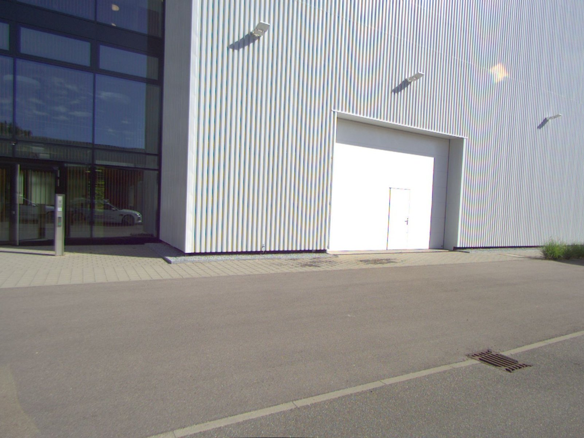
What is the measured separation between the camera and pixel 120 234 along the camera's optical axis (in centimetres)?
1187

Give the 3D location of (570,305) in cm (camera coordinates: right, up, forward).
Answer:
(513, -154, 686)

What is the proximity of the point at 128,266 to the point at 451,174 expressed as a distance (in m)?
12.9

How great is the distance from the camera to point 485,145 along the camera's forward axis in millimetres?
15621

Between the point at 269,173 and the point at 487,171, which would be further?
the point at 487,171

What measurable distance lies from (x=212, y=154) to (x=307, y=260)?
12.2ft

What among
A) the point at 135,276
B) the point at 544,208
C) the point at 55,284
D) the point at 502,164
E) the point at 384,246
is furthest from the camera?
the point at 544,208

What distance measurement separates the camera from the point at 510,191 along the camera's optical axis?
16726mm

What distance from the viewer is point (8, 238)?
34.2ft

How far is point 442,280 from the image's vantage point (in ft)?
27.4

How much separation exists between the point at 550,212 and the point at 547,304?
47.7 feet

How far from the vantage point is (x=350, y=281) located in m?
7.53

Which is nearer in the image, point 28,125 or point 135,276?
point 135,276

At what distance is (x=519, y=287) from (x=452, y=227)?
23.3 feet

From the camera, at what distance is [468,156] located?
15064 mm

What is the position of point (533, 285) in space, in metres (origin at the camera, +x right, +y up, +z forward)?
(5.48, -1.45, 8.40)

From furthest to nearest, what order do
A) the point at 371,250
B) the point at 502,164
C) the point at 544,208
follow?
the point at 544,208 → the point at 502,164 → the point at 371,250

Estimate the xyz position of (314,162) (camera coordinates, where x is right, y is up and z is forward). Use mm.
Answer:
(701, 1689, 11205)

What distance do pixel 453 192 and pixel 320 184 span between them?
6.71 m

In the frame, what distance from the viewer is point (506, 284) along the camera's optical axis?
8.27 m

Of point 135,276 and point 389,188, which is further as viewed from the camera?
point 389,188

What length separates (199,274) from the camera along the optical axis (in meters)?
7.28

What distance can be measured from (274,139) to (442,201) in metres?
8.51
